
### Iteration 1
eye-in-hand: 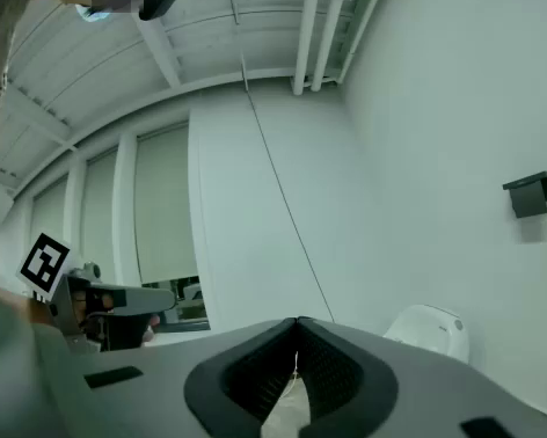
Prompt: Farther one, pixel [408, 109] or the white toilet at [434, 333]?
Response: Pixel [408, 109].

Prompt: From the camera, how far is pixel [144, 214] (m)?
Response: About 1.66 meters.


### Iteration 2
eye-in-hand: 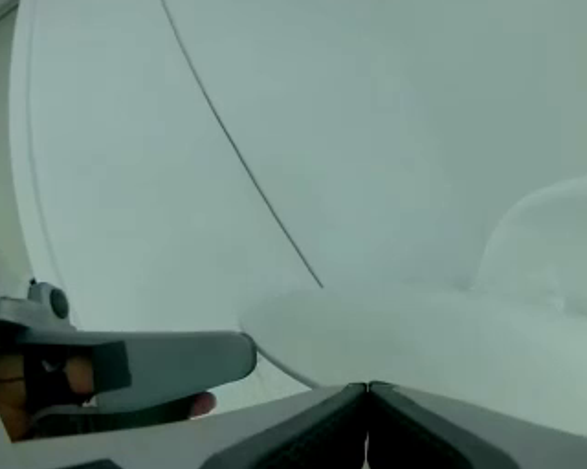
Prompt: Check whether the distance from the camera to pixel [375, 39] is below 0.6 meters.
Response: No.

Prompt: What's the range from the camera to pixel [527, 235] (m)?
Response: About 0.35 meters.

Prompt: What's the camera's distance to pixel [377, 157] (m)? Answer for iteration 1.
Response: About 1.28 meters.

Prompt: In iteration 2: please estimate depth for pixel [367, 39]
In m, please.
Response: About 0.95 meters.

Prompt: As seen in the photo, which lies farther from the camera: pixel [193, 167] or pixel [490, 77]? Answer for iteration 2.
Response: Pixel [193, 167].

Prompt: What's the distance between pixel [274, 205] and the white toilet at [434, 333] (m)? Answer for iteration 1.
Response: About 1.32 meters.

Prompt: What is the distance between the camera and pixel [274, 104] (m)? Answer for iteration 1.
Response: About 1.63 meters.

